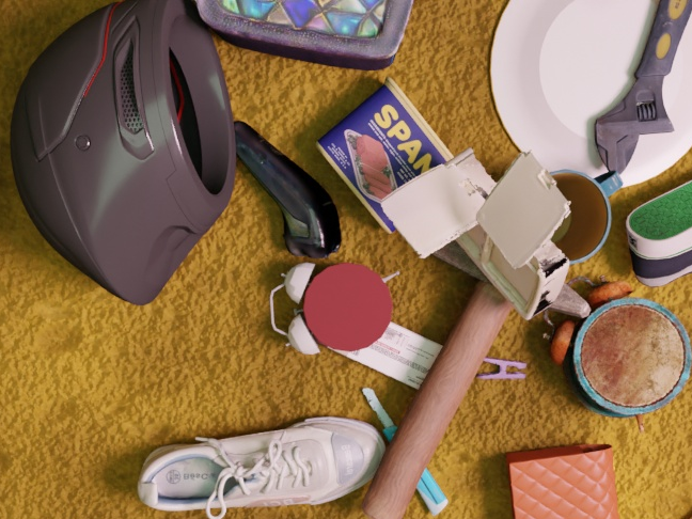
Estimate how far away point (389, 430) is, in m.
0.99
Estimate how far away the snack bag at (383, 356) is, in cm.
97.7
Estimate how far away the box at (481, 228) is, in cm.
81.7
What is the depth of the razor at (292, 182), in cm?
92.7
